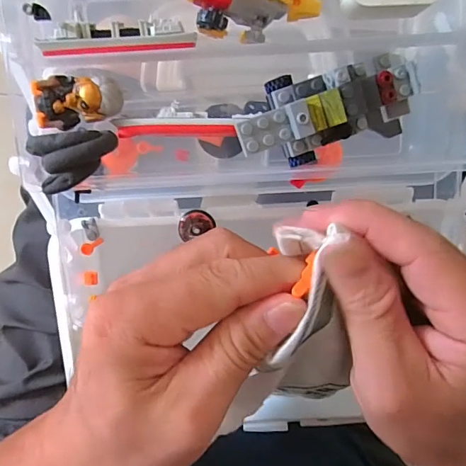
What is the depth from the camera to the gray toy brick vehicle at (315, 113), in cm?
20.5
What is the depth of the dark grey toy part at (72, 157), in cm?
20.6
